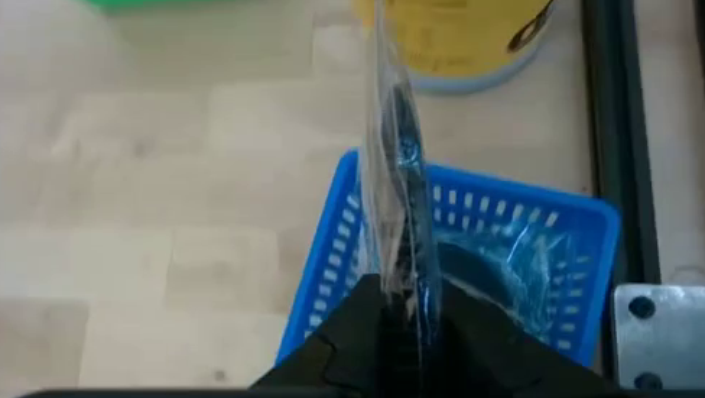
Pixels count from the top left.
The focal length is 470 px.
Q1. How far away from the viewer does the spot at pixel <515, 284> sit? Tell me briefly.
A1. Its depth is about 21.0 centimeters.

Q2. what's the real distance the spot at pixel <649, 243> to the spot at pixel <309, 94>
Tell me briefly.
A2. Roughly 22.0 centimeters.

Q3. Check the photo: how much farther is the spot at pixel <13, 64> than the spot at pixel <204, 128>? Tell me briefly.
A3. The gap is 6.0 centimeters.

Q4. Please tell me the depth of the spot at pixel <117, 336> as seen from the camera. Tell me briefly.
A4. 28.7 centimeters from the camera.

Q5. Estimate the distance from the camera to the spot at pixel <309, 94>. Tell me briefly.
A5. Roughly 32.4 centimeters from the viewpoint.

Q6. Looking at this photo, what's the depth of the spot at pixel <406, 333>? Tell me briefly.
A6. Approximately 8.0 centimeters.

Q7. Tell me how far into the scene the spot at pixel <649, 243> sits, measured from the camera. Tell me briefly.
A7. It's 23.3 centimeters away.

